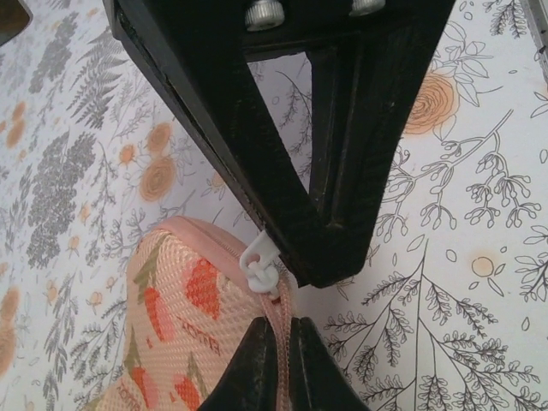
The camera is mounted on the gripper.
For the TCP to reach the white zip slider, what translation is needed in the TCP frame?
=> Left: 0.6 cm, up: 1.7 cm and forward: 0.6 cm
